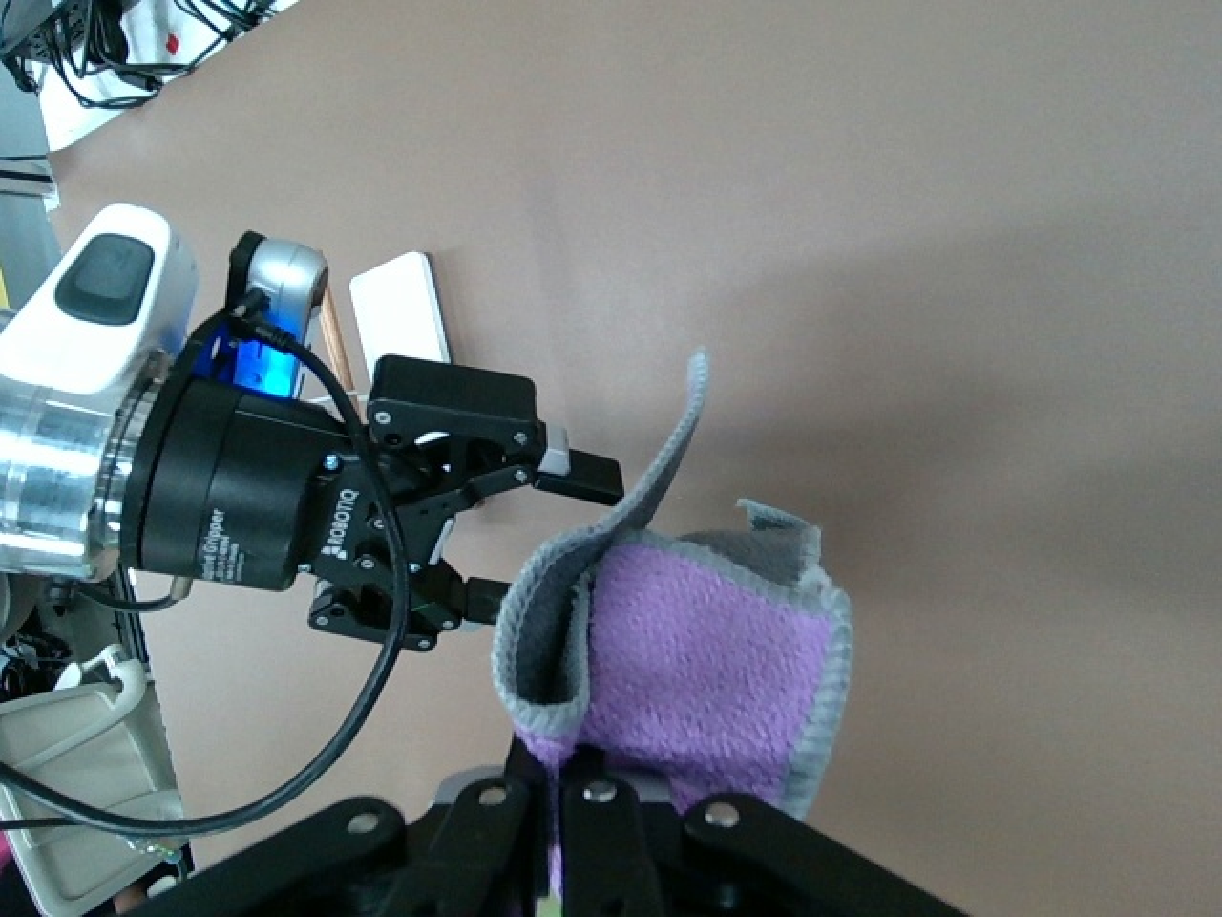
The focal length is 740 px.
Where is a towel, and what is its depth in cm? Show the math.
Position in the image: (690, 658)
Edge pixels: (582, 528), (835, 734)
Size in the image = √((835 − 582)² + (734 − 528)²) = 326 px
True size ≈ 6.2 cm
Distance from the camera = focal length × true size ÷ size in the image = 740 × 6.2 ÷ 326 = 14.1 cm
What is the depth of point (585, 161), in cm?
56.0
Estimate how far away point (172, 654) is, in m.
1.013
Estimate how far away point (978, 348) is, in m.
0.434
